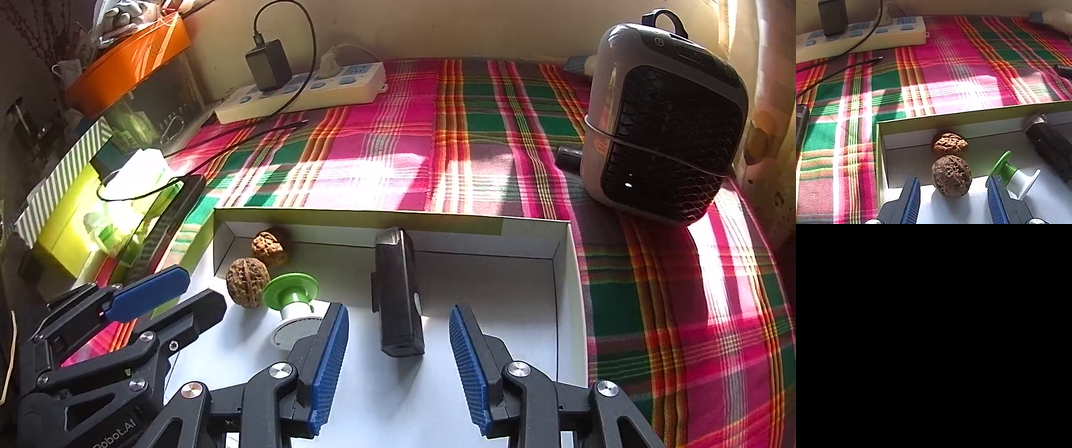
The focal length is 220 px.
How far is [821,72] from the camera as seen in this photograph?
0.30 metres

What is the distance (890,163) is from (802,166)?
3.54 inches

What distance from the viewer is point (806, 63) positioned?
32.4cm

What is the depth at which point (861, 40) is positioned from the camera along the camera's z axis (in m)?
0.32

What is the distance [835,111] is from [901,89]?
0.268 feet

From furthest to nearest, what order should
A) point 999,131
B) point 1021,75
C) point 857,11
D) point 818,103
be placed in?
point 857,11 > point 1021,75 > point 818,103 > point 999,131

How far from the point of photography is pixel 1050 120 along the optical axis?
0.686 ft

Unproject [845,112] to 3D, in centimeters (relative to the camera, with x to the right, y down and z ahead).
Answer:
(-10.0, -0.1, 23.5)

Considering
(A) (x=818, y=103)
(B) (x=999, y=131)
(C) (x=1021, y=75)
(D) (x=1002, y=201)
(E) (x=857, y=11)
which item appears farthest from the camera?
(E) (x=857, y=11)

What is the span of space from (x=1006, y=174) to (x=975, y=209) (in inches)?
1.42

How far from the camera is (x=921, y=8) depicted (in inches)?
17.39

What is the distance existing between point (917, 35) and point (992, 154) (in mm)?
229

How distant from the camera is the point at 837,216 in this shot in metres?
0.15

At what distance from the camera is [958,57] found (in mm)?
323

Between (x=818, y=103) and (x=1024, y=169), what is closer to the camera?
(x=1024, y=169)

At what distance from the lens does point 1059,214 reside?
0.479 feet

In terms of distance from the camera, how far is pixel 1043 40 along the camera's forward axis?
0.40 meters

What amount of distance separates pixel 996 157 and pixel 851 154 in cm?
13.1

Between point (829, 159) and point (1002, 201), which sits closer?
point (1002, 201)

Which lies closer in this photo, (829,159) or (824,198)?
(824,198)

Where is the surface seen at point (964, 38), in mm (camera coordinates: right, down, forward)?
(51, -132, 378)

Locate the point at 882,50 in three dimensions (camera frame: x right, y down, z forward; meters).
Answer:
(-0.082, -0.098, 0.339)

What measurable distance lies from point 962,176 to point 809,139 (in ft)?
0.53
